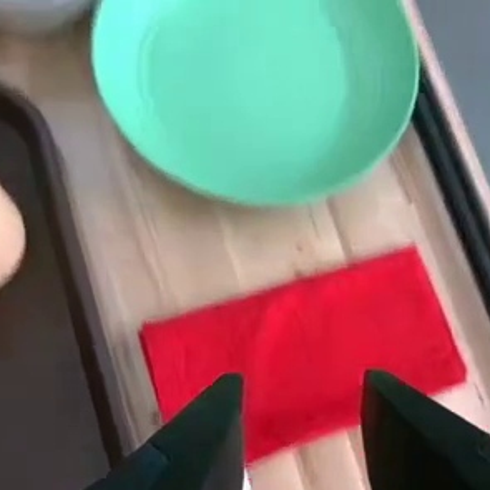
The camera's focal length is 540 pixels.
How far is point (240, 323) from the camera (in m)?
0.40
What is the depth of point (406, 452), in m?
0.08
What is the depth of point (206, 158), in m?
0.42
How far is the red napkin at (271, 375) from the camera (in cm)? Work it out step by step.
Physical size ~ 22.7 cm
Edge pixels: (158, 409), (450, 323)
Apparent size = sqrt((450 - 158)**2 + (409 - 323)**2) = 304 px
Distance from the camera = focal length * physical size / apparent size = 540 * 22.7 / 304 = 40.3 cm
